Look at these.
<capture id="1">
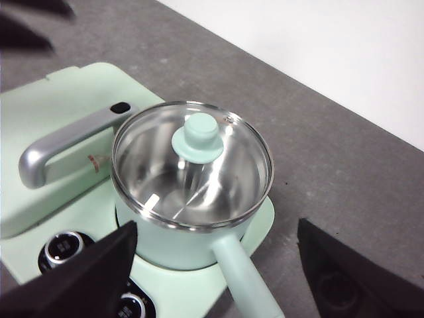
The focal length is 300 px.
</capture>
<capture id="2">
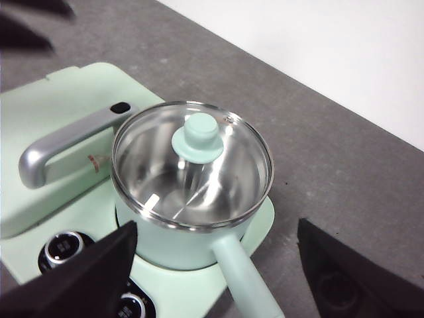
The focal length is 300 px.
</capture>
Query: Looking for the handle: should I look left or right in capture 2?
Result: left
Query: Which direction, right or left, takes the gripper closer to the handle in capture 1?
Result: left
